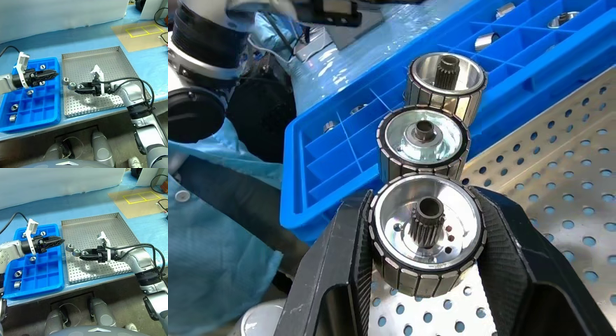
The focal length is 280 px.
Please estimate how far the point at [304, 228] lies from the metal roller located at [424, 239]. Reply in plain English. I'd say 15.1 cm.
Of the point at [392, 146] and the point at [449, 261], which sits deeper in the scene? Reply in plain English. Probably the point at [392, 146].
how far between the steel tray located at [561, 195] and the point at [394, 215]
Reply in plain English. Straight line: 14.4 cm.
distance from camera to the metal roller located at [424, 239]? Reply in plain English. I'd estimate 8.1 cm.
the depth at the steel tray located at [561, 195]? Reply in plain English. Maybe 18.1 cm.
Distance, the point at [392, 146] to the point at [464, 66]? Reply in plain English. My estimate is 5.7 cm.
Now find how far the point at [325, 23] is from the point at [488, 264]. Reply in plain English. That's roughly 17.5 cm.
